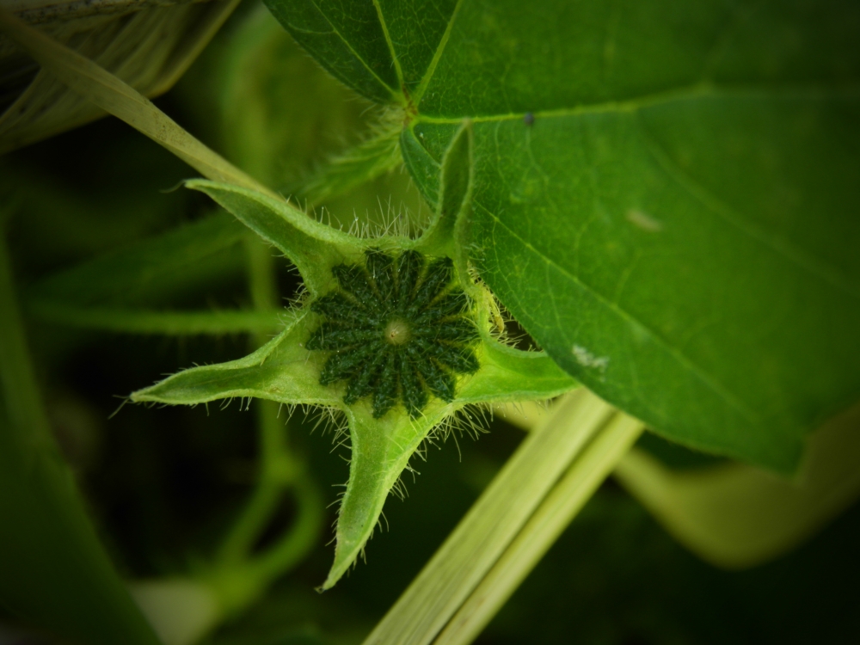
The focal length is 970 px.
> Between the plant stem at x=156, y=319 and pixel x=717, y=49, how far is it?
I get 46 mm.
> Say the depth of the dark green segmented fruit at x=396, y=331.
It's about 58 mm away.
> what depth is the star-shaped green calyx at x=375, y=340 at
Estimated at 57 mm.
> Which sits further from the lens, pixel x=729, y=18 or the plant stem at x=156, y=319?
It would be the plant stem at x=156, y=319.
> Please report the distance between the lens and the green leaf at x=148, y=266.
I'd estimate 71 mm.
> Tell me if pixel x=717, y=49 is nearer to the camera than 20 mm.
No
